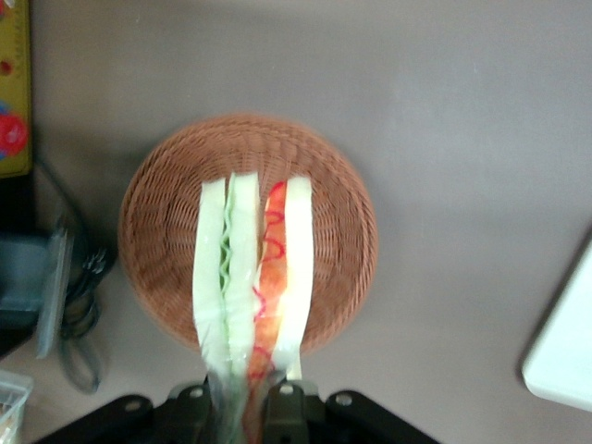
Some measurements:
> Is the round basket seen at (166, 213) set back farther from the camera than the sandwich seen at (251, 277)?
Yes.
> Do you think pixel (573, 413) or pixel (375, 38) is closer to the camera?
Pixel (375, 38).
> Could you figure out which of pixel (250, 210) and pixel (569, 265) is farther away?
Pixel (569, 265).
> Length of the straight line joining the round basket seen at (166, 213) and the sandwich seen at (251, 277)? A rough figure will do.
Around 33 cm.
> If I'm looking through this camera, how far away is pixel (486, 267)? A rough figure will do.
Around 45 cm.
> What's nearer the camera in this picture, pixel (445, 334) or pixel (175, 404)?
Pixel (175, 404).
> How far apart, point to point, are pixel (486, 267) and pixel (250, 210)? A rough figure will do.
Around 40 cm.
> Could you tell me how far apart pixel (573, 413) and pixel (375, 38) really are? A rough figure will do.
Around 57 cm.
